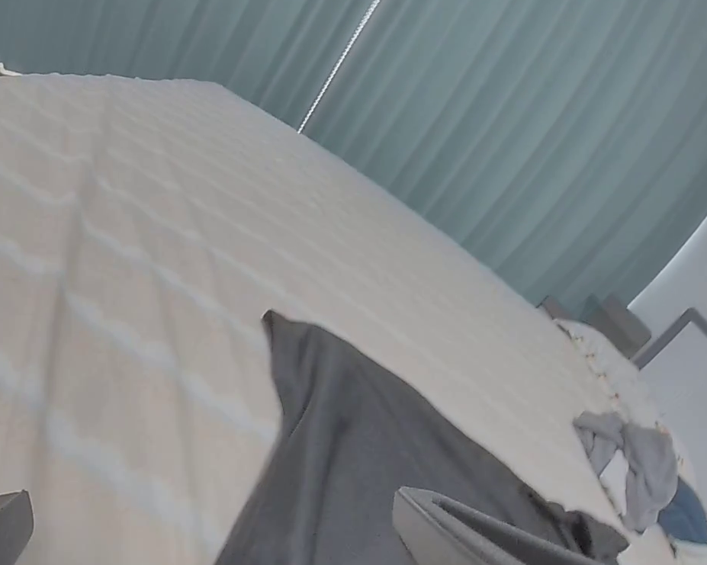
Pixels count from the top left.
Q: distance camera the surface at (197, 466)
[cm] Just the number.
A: 17
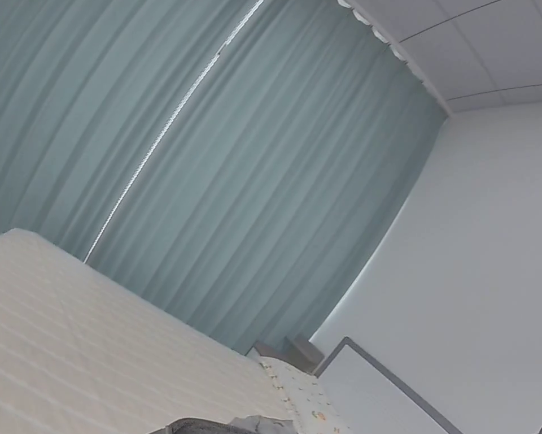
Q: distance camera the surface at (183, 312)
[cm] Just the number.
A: 173
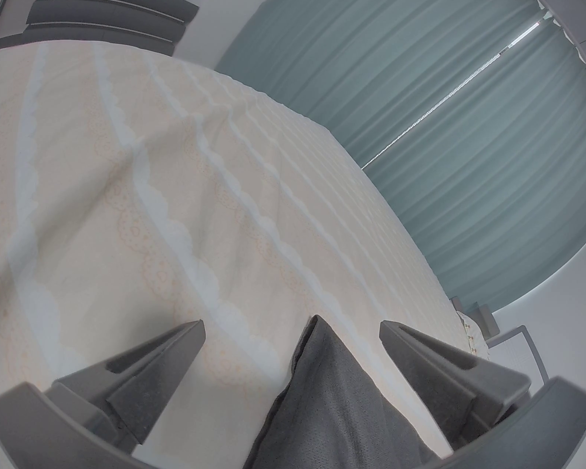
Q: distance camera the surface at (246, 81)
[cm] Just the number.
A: 132
